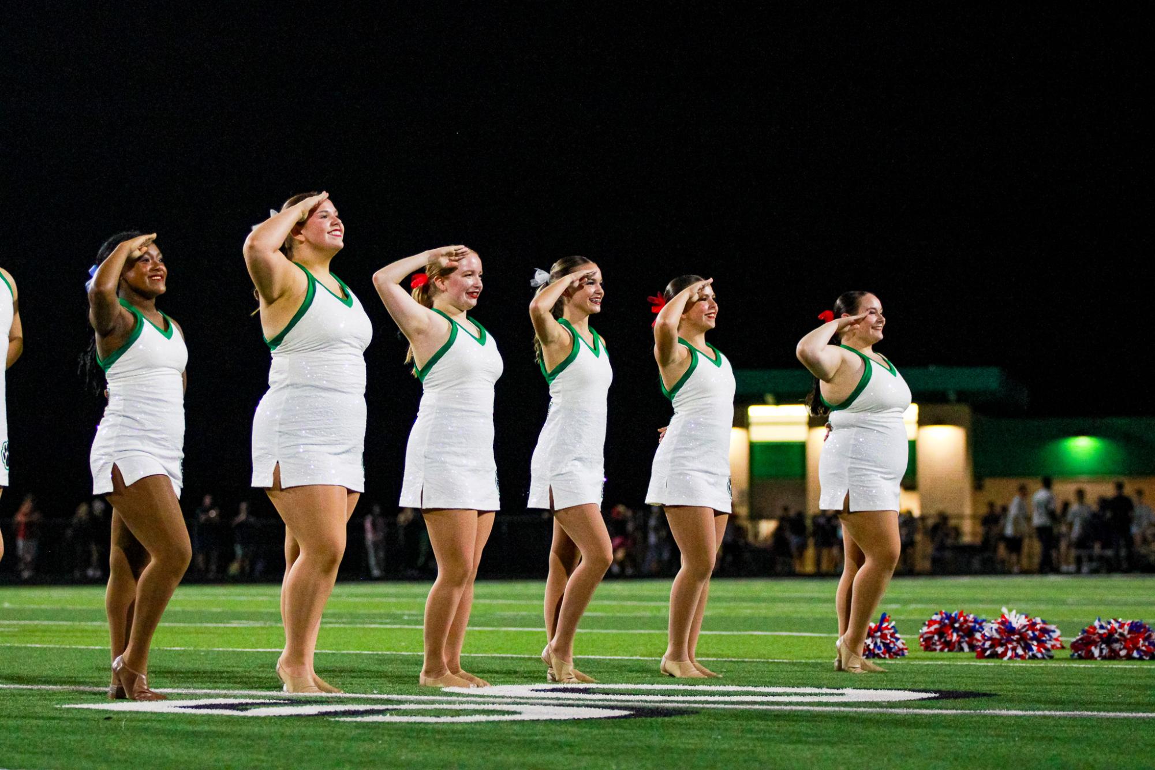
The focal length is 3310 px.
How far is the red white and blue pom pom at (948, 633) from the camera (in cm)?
1904.7
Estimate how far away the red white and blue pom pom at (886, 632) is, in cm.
1771.9
